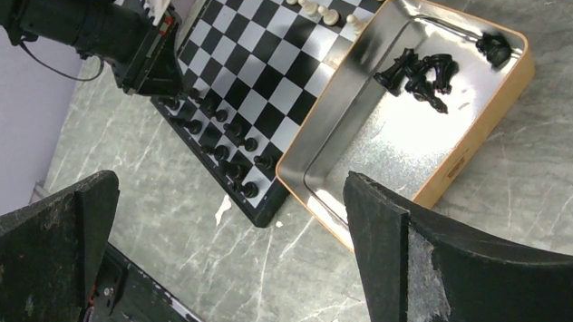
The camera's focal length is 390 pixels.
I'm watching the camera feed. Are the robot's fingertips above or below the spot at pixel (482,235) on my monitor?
above

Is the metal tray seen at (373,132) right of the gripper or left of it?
right

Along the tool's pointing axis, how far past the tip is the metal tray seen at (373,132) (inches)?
about 6 in

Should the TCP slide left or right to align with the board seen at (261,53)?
right

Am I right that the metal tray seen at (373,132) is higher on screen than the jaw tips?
yes

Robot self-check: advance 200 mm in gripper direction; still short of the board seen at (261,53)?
yes

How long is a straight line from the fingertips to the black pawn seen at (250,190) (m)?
about 0.27 m

